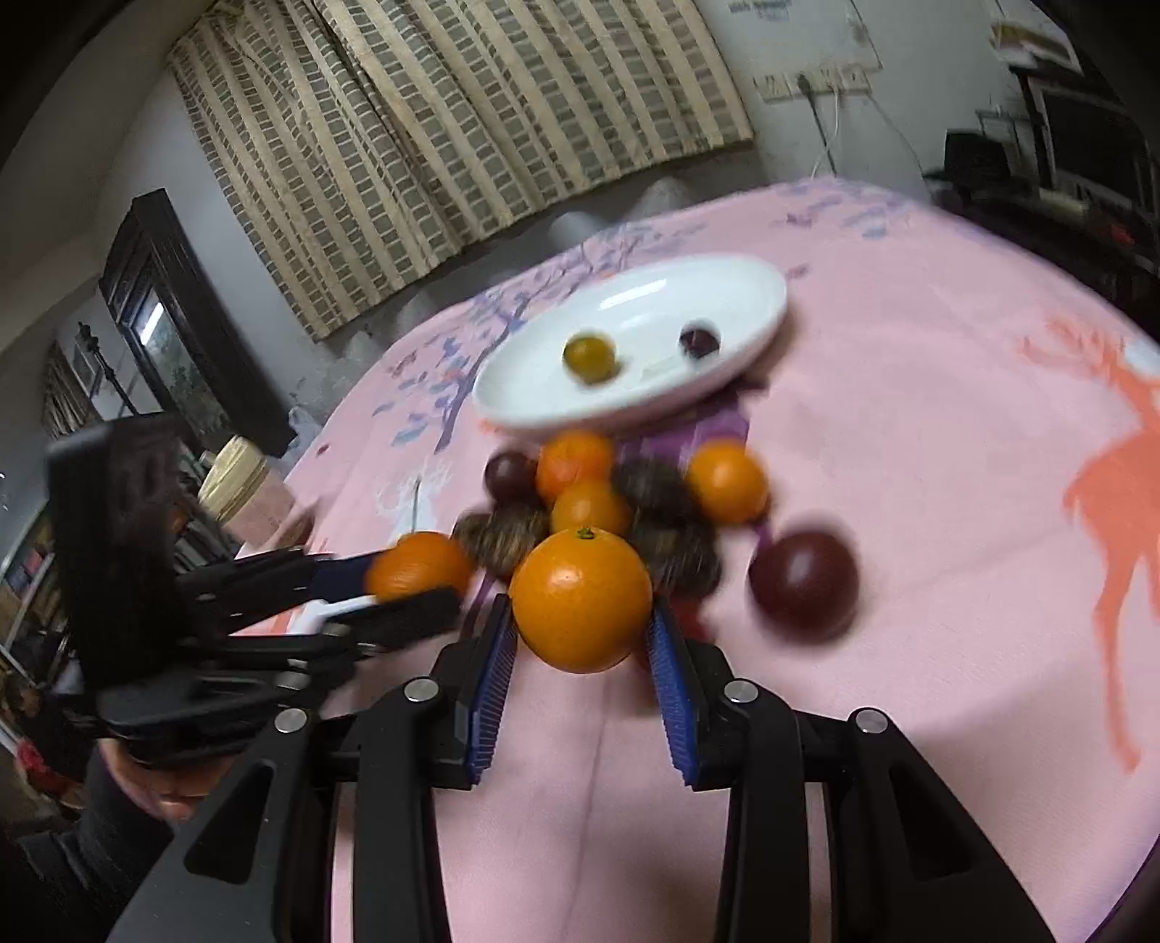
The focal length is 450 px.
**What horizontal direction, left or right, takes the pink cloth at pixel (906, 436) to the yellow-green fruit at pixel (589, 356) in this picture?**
left

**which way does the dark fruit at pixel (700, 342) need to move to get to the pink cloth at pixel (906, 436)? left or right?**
right

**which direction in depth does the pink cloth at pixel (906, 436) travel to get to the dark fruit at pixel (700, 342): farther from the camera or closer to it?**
farther

